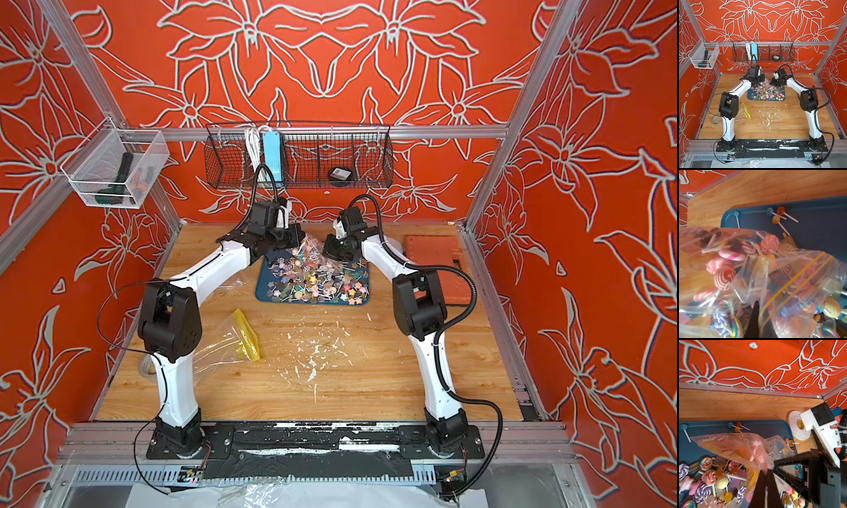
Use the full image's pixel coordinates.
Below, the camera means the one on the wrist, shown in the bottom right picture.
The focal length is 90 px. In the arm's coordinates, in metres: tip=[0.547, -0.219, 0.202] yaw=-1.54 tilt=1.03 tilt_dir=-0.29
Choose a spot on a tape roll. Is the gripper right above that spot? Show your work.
Tape roll: at (798, 427)
Going straight down, the gripper lands at: (737, 474)
Offset right in the picture ~ 0.245 m
Offset up in the picture ~ 0.164 m
Picture right, in the arm's axes = (cos(yaw), sin(yaw)) = (cos(-1.54), sin(-1.54)) = (0.031, -1.000)
Picture up, in the arm's axes = (-sin(yaw), cos(yaw)) = (1.000, 0.031)
Move = offset right * picture right + offset up * picture up = 0.245 * (0.031, -1.000) + 0.164 * (1.000, 0.031) = (0.172, -0.240) m
New position = tip + move = (0.547, -0.219) + (0.172, -0.240) = (0.719, -0.459) m
Length of the move = sqrt(0.172**2 + (-0.240)**2) = 0.295 m
Lined up (within 0.02 m)? 0.295 >= 0.02, so no
